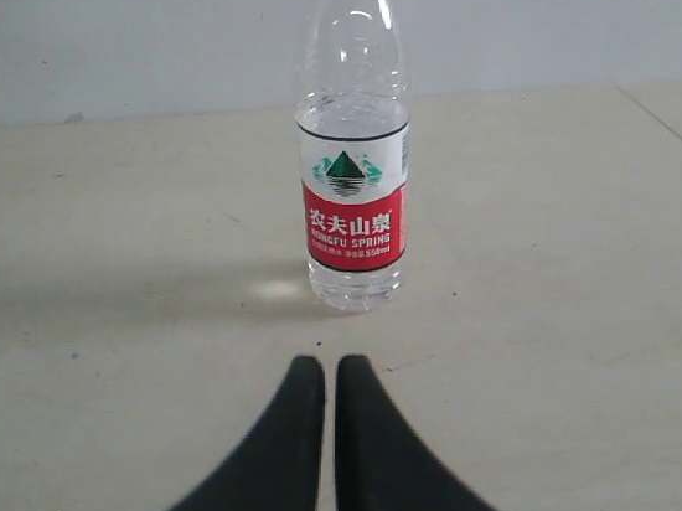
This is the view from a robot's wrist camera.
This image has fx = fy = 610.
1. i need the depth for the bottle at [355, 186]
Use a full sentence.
Relative to the camera, the bottle at [355, 186] sits at a depth of 0.338 m.
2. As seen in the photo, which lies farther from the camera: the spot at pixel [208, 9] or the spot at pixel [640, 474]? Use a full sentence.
Given the spot at pixel [208, 9] and the spot at pixel [640, 474], the farther one from the lens is the spot at pixel [208, 9].
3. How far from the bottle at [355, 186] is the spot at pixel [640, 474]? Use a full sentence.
Measured point to point, the spot at pixel [640, 474] and the bottle at [355, 186] are 0.199 m apart.
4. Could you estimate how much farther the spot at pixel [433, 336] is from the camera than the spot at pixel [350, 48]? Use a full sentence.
From the camera, the spot at pixel [433, 336] is more distant than the spot at pixel [350, 48] by 0.070 m.
